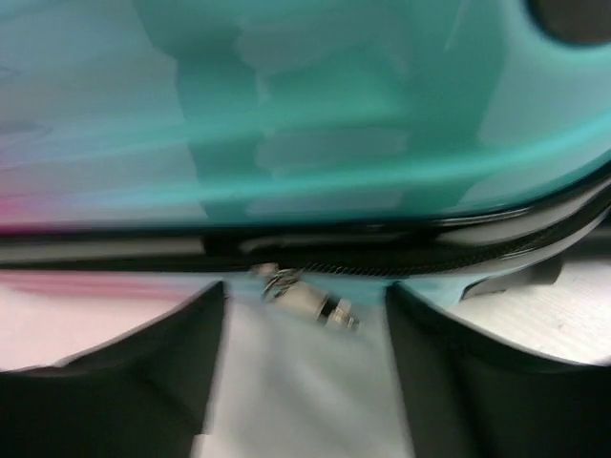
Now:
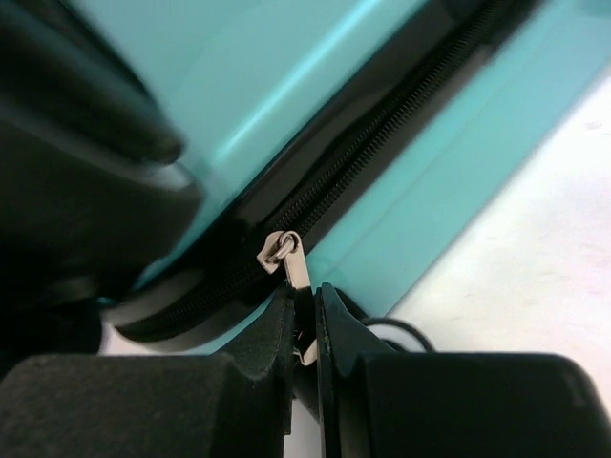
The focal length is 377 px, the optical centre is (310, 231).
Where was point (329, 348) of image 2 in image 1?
on the gripper
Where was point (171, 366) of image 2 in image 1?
on the gripper
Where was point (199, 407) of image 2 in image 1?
on the gripper
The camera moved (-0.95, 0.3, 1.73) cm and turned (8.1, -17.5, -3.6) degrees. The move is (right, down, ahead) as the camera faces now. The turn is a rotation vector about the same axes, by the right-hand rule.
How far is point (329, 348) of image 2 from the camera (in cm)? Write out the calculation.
Same point in image 1: it moves with the camera, so can't triangulate
Depth ~ 8.3 cm
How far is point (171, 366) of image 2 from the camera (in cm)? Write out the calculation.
Same point in image 1: it moves with the camera, so can't triangulate
Depth ~ 3.4 cm
